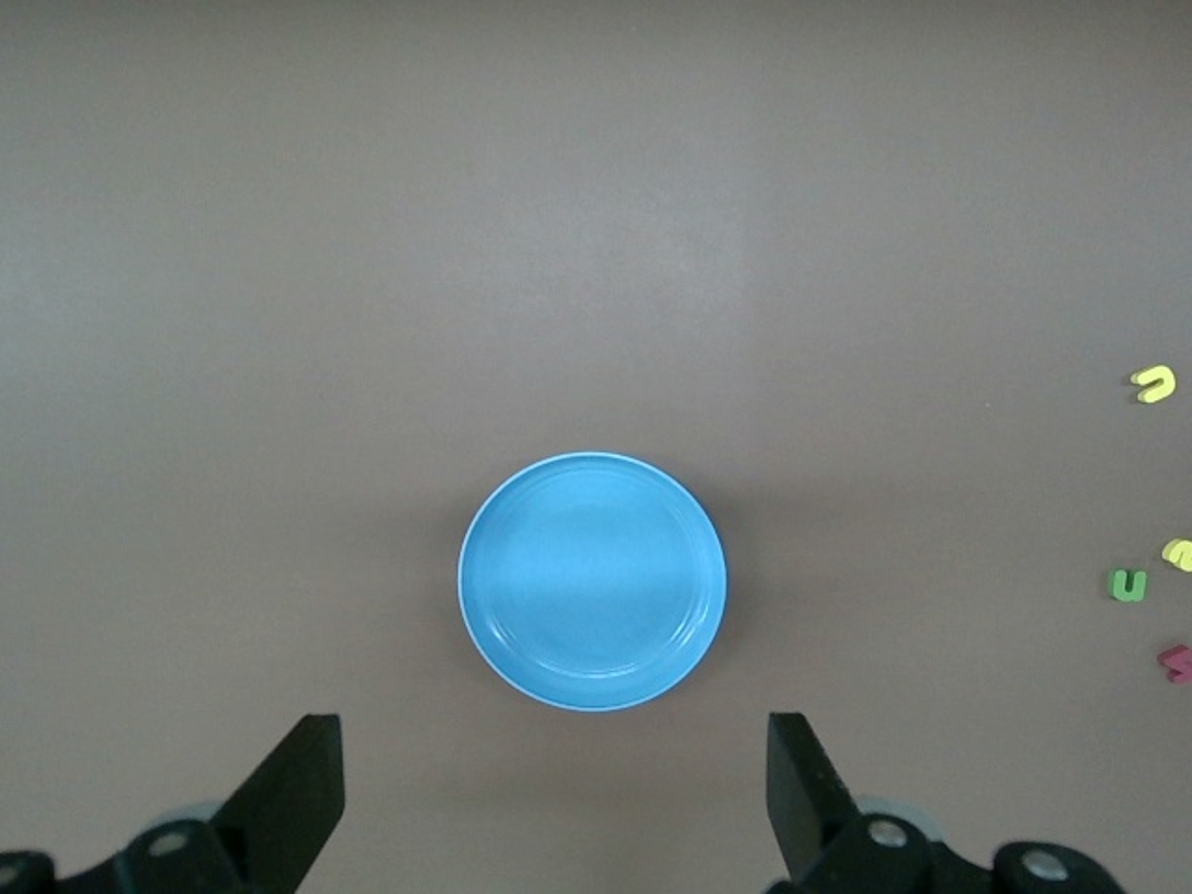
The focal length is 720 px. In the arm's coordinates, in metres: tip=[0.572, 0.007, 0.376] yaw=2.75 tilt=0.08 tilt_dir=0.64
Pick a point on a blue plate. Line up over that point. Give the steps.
Blue plate: pixel (593, 582)
Where the gripper would land: (608, 462)
Error right in the picture ≈ -0.014 m
Error up in the picture ≈ -0.094 m
Picture right, in the arm's axes = (cos(yaw), sin(yaw)) = (cos(2.75), sin(2.75)) = (-0.924, 0.382)
Picture up, in the arm's axes = (-sin(yaw), cos(yaw)) = (-0.382, -0.924)
Move = error right × picture right + error up × picture up = -0.014 × (-0.924, 0.382) + (-0.094) × (-0.382, -0.924) = (0.049, 0.082) m
New position = tip + move = (0.572, 0.007) + (0.049, 0.082) = (0.621, 0.089) m
Length of the move = √(0.049² + 0.082²) = 0.096 m
Lined up before the move (within 0.02 m)? 0.096 ≥ 0.02, so no
